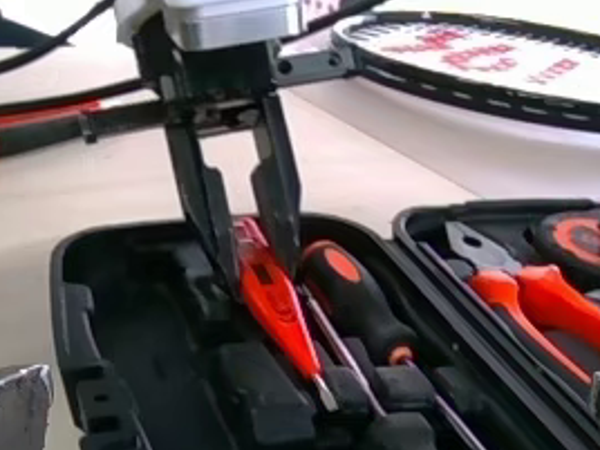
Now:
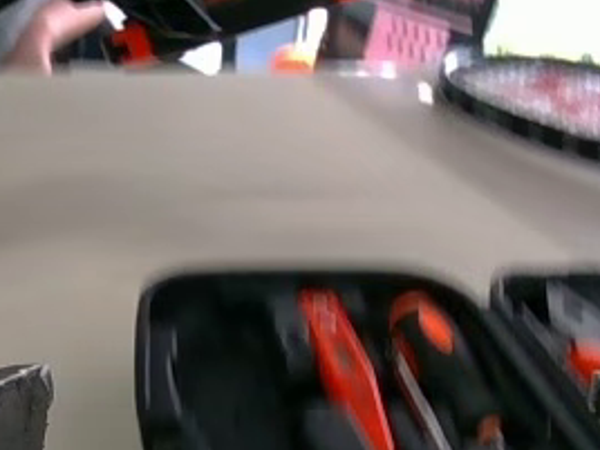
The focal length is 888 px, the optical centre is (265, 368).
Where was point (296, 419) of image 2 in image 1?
[214, 357]
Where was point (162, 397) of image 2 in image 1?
[81, 346]
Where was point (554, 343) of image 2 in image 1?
[455, 270]
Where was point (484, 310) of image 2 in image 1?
[388, 244]
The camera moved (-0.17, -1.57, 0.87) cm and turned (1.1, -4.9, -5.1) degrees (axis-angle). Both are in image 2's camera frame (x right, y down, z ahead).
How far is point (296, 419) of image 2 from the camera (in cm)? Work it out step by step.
Same point in image 1: (214, 357)
Lens distortion: small
With the camera's turn undone = (214, 357) rotated by (-1.1, 4.9, 5.1) degrees = (290, 373)
Shift in y = 373 - 419 = -46 px
Pixels from centre = 373 - 368 = 5 px
Depth = (focal length * move down - pixels from centre * move ahead) / shift = (888 * (-1.57) - 5 * 0.87) / (-46) = (-1394.16 - 4.35) / (-46) = -1398.51 / (-46) = 30.4 cm
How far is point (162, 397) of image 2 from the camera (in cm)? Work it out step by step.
Same point in image 1: (81, 346)
Lens distortion: small
With the camera's turn undone = (81, 346) rotated by (-1.1, 4.9, 5.1) degrees = (161, 351)
Shift in y = 351 - 397 = -46 px
Pixels from centre = 351 - 368 = -17 px
Depth = (focal length * move down - pixels from centre * move ahead) / shift = (888 * (-1.57) - (-17) * 0.87) / (-46) = (-1394.16 - (-14.79)) / (-46) = -1379.37 / (-46) = 30.0 cm
